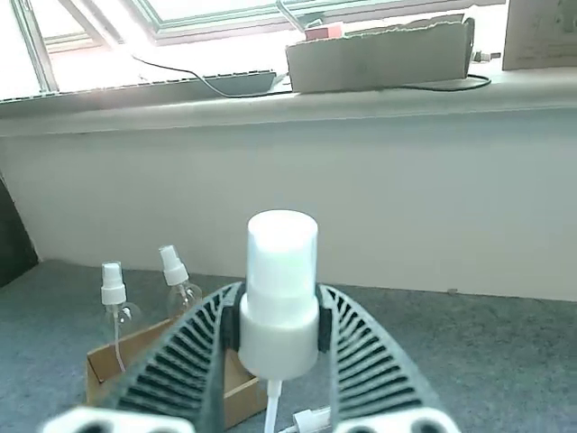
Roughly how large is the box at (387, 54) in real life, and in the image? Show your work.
True size: about 17.7 cm
Edge pixels: (288, 66), (471, 45)
Size in the image = sqrt((471 - 288)^2 + (66 - 45)^2) = 184 px
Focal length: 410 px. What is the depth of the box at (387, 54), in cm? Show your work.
Depth = focal length * true size / size in the image = 410 * 17.7 / 184 = 39.4 cm
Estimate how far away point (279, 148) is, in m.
0.505
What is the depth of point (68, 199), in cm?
66.8
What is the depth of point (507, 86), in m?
0.371
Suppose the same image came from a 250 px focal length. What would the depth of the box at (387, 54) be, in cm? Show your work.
Depth = focal length * true size / size in the image = 250 * 17.7 / 184 = 24.0 cm
